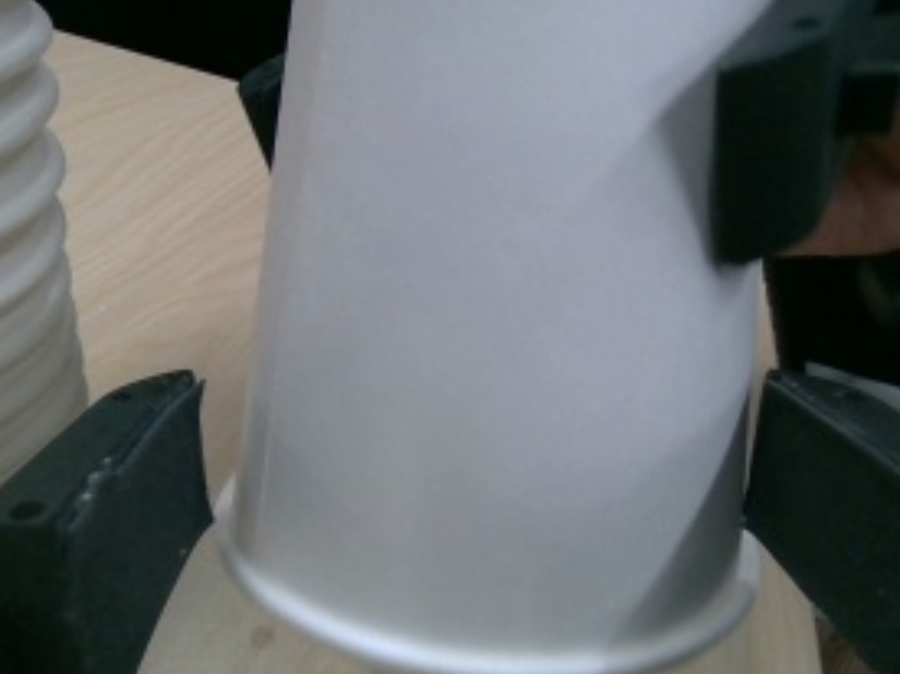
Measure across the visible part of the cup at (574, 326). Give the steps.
True size ≈ 6.3 cm
Edge pixels: (259, 318), (752, 331)
Apparent size = √((752 - 259)² + (331 - 318)²) = 493 px
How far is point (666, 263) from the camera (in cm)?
8.0
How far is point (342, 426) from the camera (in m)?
0.086
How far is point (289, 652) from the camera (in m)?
0.184
